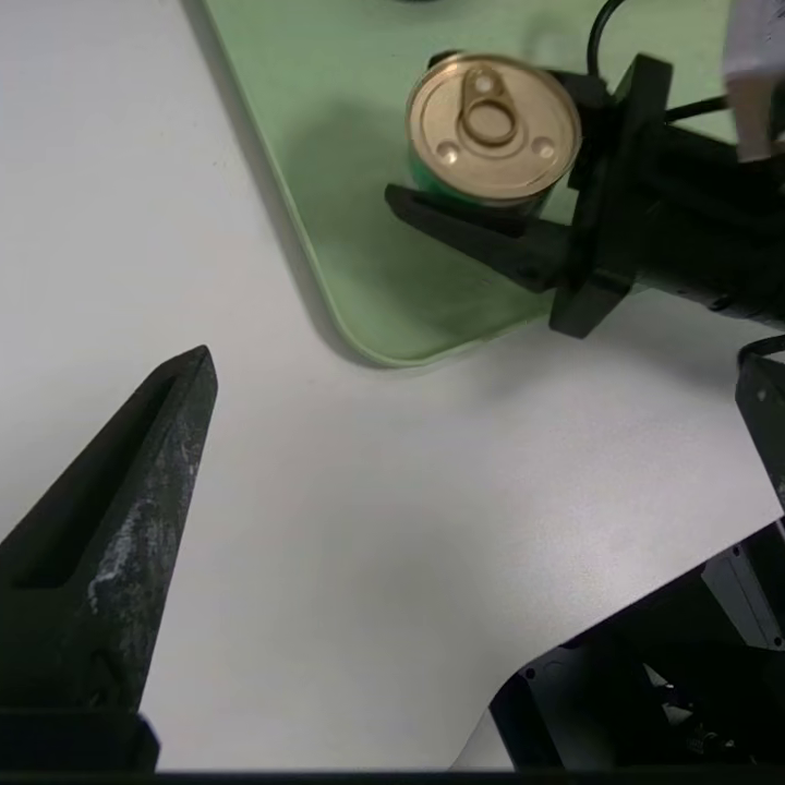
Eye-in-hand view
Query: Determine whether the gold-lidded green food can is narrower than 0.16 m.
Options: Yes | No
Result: Yes
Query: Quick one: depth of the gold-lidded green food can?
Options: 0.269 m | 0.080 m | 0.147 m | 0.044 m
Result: 0.269 m
